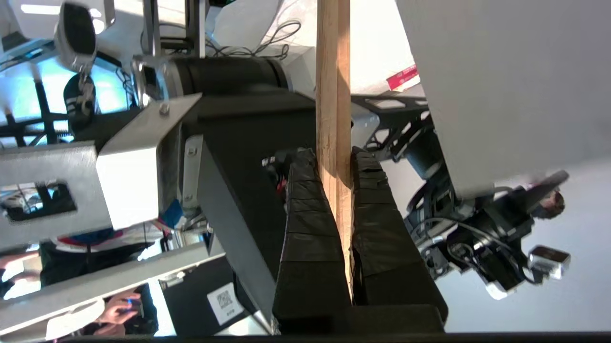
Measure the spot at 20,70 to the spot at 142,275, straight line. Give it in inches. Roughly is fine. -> 41
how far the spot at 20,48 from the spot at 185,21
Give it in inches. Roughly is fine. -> 31
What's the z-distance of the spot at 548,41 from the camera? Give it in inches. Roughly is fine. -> 4
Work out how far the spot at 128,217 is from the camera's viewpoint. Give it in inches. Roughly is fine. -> 15
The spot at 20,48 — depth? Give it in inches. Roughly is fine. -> 41
